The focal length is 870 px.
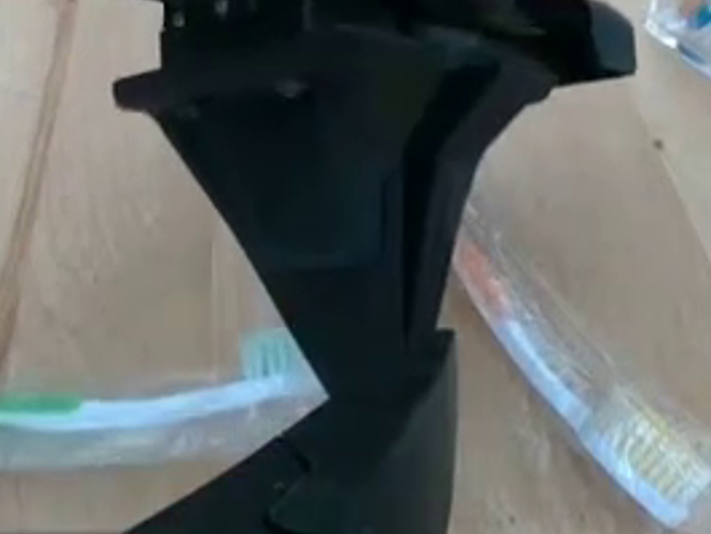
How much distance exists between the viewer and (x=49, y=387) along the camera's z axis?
0.22 metres

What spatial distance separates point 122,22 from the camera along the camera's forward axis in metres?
0.31

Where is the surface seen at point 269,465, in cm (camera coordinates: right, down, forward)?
(-0.6, 1.6, 7.3)

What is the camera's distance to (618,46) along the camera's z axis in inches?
8.57

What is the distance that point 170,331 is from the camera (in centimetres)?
22.9

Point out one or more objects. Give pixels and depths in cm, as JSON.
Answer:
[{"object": "orange-handled toothbrush", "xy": [572, 385], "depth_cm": 21.7}]

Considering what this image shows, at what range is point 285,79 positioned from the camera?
14.5 cm

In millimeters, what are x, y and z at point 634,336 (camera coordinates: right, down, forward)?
(75, 19, 226)

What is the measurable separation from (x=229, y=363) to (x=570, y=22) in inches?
4.67

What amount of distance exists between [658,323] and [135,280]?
0.14 meters

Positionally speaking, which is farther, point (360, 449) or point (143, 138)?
point (143, 138)

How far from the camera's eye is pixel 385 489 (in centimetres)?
7.2

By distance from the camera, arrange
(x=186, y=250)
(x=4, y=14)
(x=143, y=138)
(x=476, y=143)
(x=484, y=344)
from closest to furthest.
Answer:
(x=476, y=143) → (x=484, y=344) → (x=186, y=250) → (x=143, y=138) → (x=4, y=14)

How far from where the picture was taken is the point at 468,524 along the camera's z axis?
0.638 feet

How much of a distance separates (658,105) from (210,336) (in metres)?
0.17

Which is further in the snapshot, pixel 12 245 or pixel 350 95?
pixel 12 245

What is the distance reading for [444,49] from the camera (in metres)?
0.16

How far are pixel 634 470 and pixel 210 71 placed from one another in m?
0.13
